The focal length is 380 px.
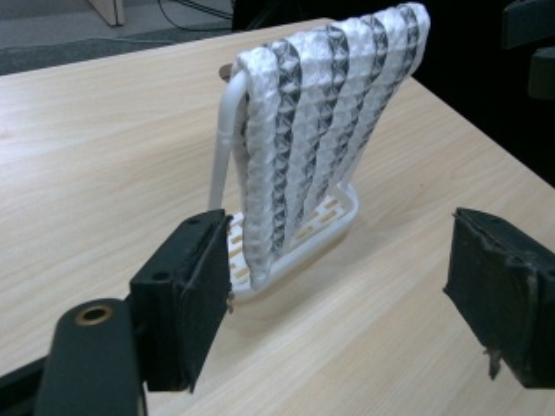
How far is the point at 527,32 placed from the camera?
7.95 inches

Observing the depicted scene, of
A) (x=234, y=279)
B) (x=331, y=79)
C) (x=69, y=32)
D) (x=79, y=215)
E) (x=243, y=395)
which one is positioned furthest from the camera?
(x=69, y=32)

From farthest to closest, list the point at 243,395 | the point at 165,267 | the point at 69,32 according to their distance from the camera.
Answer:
the point at 69,32 → the point at 243,395 → the point at 165,267

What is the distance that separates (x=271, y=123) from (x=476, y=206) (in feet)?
1.135

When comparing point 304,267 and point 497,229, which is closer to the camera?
point 497,229

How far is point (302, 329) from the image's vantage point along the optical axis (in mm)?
293

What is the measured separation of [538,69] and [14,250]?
347 millimetres

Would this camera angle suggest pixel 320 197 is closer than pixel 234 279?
Yes

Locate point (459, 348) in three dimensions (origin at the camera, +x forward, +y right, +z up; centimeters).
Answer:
(30.7, 15.3, -11.8)

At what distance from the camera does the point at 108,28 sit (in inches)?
61.39

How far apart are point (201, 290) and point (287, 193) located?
13.4cm

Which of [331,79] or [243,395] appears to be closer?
[331,79]

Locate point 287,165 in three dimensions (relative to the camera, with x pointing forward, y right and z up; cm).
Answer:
(19.1, 0.5, 2.1)

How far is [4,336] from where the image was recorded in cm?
25.5

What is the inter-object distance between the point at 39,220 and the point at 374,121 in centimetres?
26.5

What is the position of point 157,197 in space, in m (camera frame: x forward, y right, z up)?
(0.342, -0.104, 0.009)

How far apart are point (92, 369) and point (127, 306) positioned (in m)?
0.015

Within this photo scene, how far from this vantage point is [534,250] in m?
0.071

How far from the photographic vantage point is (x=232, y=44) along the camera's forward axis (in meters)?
0.517

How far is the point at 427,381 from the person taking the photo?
0.933 feet

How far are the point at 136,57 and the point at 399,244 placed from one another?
368 millimetres

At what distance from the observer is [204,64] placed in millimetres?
477

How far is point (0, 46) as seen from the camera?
4.507 feet
